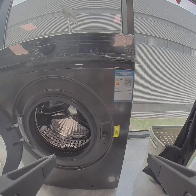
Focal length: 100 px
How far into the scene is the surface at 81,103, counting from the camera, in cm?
It's 35.3 centimeters away.
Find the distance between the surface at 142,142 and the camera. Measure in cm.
Somewhere near 97.6 centimeters.
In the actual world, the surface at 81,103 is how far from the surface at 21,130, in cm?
Just about 33.2 centimeters.
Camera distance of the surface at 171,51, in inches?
Looks like 35.7 inches.
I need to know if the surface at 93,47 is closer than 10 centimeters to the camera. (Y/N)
N
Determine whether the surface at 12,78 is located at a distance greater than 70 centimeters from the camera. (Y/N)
N
